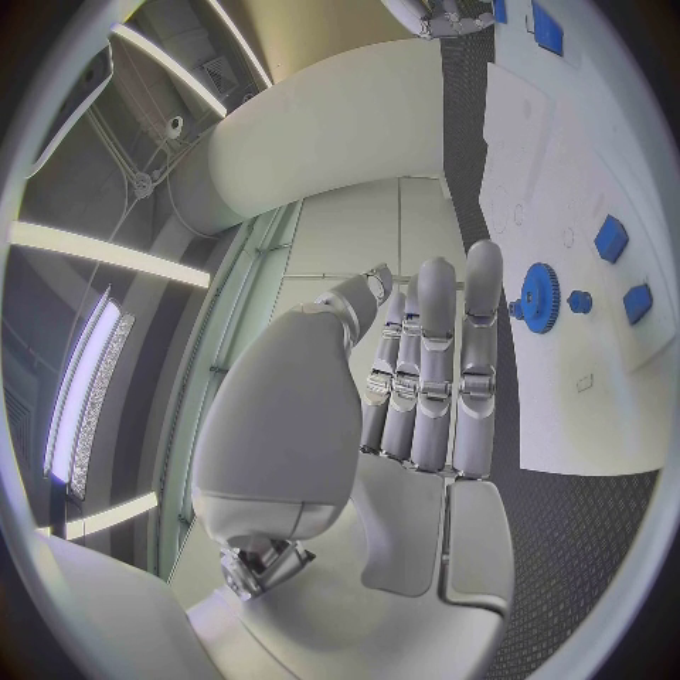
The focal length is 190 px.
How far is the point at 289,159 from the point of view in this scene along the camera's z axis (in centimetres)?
106.0

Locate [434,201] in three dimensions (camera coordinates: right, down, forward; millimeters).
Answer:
(691, -850, 1228)

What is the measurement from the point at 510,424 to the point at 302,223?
1721 mm

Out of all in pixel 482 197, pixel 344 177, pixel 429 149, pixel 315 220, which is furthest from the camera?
pixel 315 220

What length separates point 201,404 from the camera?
4.658 feet

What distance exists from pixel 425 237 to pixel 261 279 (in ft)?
4.967

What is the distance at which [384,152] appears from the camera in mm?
972

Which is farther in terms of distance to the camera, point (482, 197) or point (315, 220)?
point (315, 220)

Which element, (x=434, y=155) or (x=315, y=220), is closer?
(x=434, y=155)

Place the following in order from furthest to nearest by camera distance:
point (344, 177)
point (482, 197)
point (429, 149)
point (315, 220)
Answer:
point (315, 220)
point (344, 177)
point (429, 149)
point (482, 197)

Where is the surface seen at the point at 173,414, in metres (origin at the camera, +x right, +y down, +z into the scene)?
(-1.369, 0.472, 1.161)

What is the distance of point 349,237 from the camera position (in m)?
1.335

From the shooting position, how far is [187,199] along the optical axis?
3.924 ft

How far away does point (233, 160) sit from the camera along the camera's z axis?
102.8 cm

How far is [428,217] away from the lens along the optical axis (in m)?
1.202

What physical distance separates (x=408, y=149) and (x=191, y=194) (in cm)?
172.6

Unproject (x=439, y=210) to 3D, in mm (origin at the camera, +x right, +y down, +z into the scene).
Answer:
(712, -774, 1196)

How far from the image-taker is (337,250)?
1.328m

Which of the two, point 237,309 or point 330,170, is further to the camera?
point 237,309

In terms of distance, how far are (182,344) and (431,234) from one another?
202.2cm

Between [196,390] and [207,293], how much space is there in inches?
26.57

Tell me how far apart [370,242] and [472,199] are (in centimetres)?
101.6

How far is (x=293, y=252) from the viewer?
1446 millimetres
